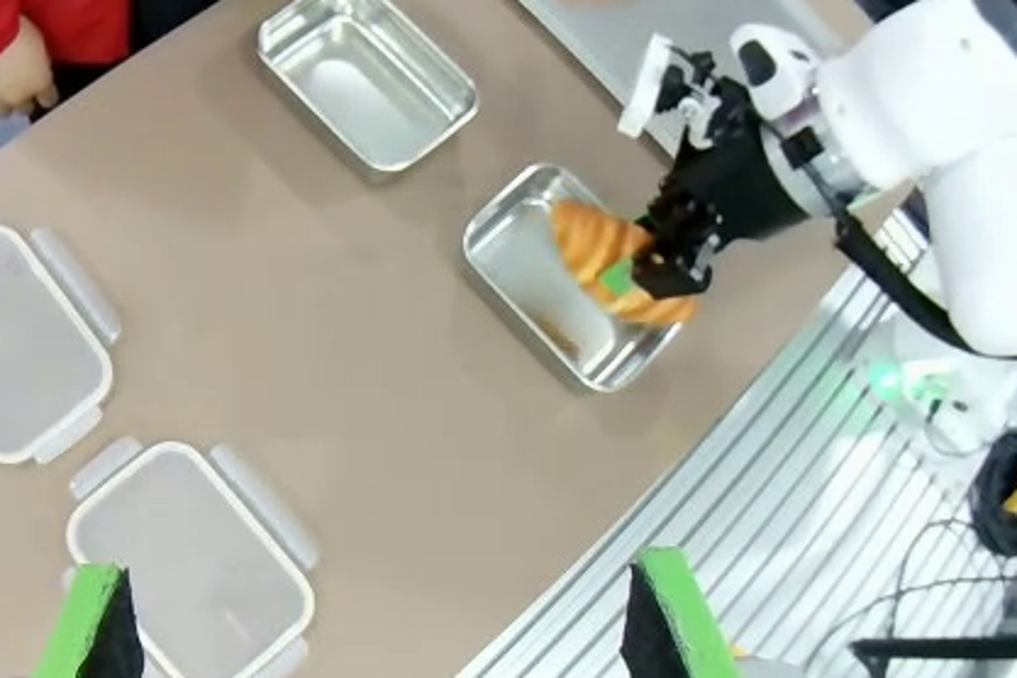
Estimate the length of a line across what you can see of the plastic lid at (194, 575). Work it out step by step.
True size ≈ 18.8 cm
Endpoints: (113, 476), (264, 661)
Size in the image = √((264 - 113)² + (661 - 476)²) = 239 px
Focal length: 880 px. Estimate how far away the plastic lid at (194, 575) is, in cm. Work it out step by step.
Depth = focal length × true size / size in the image = 880 × 18.8 / 239 = 69.2 cm
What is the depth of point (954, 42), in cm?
38.4
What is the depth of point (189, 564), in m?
0.666
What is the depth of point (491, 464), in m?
0.723
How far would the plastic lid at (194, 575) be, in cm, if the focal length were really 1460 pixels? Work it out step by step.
Depth = focal length × true size / size in the image = 1460 × 18.8 / 239 = 114.8 cm
